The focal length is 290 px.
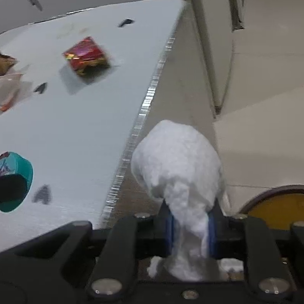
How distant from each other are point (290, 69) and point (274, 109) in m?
0.30

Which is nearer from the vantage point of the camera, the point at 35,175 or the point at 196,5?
the point at 35,175

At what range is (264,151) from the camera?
1.11m

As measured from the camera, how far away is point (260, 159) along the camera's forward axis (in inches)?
43.21

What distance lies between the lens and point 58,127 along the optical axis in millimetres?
385

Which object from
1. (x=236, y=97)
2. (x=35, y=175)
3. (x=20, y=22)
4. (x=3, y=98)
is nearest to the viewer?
(x=35, y=175)

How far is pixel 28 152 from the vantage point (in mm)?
377

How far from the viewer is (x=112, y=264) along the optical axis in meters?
0.07

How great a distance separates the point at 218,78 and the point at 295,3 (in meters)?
1.13

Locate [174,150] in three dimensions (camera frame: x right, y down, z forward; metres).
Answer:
(0.010, -0.001, 0.135)

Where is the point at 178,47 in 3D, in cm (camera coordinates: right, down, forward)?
(4.0, -17.1, 44.4)

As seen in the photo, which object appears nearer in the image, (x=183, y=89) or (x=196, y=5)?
(x=183, y=89)

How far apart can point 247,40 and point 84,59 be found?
1405mm

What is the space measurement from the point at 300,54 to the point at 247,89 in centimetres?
40.8

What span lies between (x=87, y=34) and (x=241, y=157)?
82.9 centimetres

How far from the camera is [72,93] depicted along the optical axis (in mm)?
417

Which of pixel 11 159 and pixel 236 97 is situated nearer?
pixel 11 159

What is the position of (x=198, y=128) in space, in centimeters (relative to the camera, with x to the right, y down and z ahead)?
(9.4, -4.8, 57.2)

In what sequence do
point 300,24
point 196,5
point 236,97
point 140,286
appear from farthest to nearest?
1. point 300,24
2. point 236,97
3. point 196,5
4. point 140,286

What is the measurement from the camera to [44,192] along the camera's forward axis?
12.88 inches

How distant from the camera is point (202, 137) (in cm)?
14.6

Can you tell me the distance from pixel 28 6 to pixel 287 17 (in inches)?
60.31

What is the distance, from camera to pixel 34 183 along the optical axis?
34.1 centimetres
